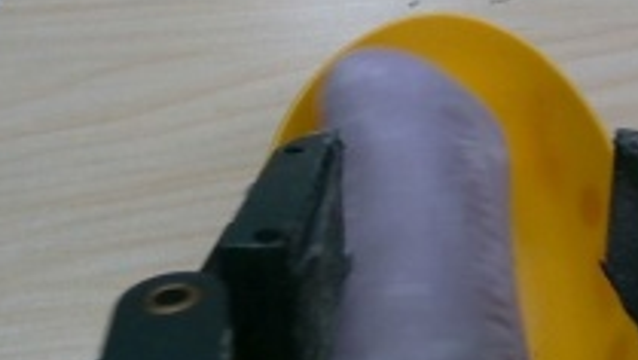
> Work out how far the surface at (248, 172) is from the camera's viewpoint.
The surface at (248, 172) is at a depth of 20.6 cm.
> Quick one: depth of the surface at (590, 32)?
The surface at (590, 32) is at a depth of 22.8 cm.
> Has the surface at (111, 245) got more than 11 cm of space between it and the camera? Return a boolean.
True
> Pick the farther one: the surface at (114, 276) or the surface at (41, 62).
Looking at the surface at (114, 276) and the surface at (41, 62), the one further back is the surface at (41, 62).
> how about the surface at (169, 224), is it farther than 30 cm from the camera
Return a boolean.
False
